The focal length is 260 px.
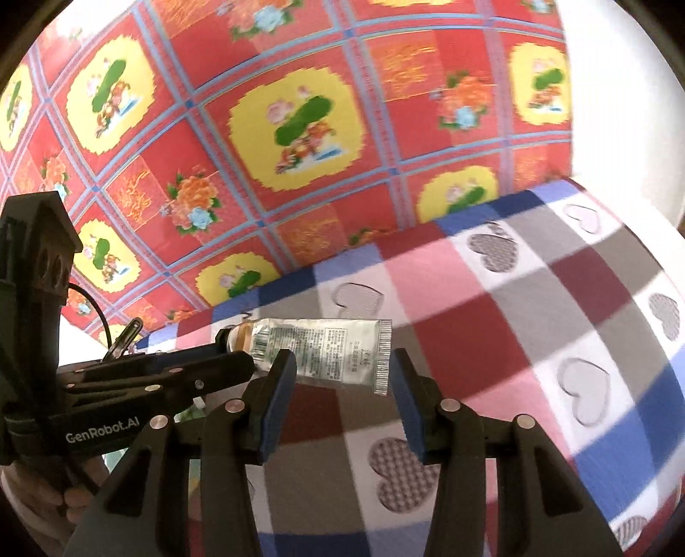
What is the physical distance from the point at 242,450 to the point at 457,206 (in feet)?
1.039

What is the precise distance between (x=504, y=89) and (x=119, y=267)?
50.7 centimetres

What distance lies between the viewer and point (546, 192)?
0.250 metres

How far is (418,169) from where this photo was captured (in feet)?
0.812

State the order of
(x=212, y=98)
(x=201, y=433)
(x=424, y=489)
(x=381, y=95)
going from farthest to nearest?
(x=381, y=95), (x=212, y=98), (x=424, y=489), (x=201, y=433)

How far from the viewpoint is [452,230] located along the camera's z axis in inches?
10.43

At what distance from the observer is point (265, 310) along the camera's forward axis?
288mm

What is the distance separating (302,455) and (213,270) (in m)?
0.233

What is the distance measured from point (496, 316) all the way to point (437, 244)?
10.1 centimetres

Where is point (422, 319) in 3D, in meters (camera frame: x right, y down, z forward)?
(0.067, 0.027, 0.215)

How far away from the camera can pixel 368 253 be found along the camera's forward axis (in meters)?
0.286

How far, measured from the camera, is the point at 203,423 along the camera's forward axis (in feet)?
0.233

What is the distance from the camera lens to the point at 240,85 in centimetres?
16.1

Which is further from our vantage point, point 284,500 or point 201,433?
point 284,500

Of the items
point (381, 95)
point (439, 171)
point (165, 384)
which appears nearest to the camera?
point (165, 384)

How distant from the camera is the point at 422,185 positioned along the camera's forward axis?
0.262 metres

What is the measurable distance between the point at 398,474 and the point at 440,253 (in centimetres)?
20.2

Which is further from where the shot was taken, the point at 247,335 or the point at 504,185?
the point at 504,185

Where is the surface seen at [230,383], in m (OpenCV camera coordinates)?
(-0.061, 0.052, 0.126)

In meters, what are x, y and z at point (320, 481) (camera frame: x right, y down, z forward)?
(-0.017, 0.142, 0.155)

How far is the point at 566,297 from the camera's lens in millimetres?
169

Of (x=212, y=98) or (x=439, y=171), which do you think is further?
(x=439, y=171)

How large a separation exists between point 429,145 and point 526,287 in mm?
166
